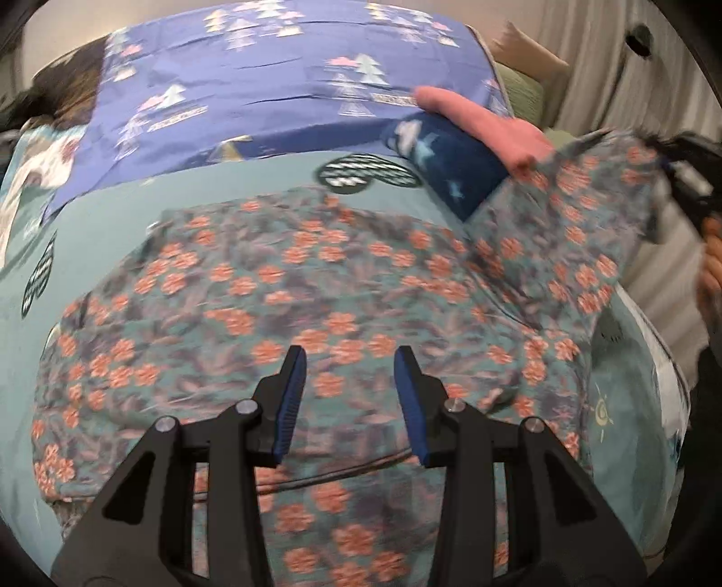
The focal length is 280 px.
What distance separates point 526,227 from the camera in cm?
18.2

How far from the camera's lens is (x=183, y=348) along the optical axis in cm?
15.8

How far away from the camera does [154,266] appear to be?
0.196 metres

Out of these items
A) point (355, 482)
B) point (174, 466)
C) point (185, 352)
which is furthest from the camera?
point (185, 352)

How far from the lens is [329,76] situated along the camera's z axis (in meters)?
0.597

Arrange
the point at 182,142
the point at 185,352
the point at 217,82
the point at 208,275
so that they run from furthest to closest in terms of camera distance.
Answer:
1. the point at 217,82
2. the point at 182,142
3. the point at 208,275
4. the point at 185,352

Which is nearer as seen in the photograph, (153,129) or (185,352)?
(185,352)

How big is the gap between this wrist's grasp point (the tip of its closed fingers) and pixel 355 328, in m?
0.055

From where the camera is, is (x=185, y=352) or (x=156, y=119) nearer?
(x=185, y=352)

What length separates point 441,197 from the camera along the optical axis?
31.3 centimetres

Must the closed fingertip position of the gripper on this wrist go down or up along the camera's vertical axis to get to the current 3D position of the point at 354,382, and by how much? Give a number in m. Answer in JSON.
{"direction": "down", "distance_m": 0.024}

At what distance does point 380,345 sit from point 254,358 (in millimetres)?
82

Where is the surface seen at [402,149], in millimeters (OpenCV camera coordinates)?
(85, -216, 402)

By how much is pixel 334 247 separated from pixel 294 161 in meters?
0.184

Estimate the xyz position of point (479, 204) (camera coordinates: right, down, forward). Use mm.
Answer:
(125, -78, 241)

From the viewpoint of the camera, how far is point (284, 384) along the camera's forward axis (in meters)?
0.089

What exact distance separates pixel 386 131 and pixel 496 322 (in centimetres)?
44.0

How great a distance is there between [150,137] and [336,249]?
0.620 m

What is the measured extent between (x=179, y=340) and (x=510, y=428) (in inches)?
7.53

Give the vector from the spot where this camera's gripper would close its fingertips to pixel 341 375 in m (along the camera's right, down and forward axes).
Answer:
(-0.005, 0.020, 0.031)

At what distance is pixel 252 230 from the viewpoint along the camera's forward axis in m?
0.234

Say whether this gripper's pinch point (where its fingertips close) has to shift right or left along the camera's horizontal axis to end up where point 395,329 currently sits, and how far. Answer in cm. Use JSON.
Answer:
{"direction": "right", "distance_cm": 3.2}

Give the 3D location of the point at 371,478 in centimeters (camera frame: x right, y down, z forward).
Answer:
(1.1, 10.2, 12.1)

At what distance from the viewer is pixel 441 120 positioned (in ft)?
1.026

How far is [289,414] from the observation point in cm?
8.2

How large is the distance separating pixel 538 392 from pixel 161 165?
2.177 ft
